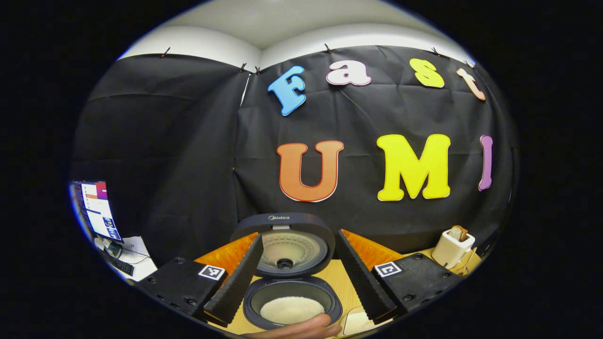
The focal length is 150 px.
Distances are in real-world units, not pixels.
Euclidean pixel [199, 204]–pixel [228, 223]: 21.0 cm
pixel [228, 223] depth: 73.5 cm
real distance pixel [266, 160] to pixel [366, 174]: 47.6 cm
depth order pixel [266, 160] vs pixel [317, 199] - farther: pixel [266, 160]
